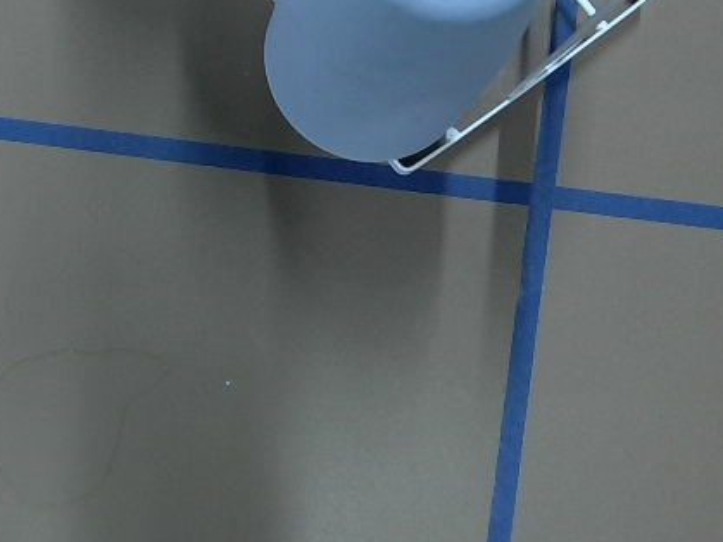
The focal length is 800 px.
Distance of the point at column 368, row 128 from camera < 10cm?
No.
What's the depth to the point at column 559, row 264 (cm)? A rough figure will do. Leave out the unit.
37
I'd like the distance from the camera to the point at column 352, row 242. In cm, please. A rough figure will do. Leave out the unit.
36
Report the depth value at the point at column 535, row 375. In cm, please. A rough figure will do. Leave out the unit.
37
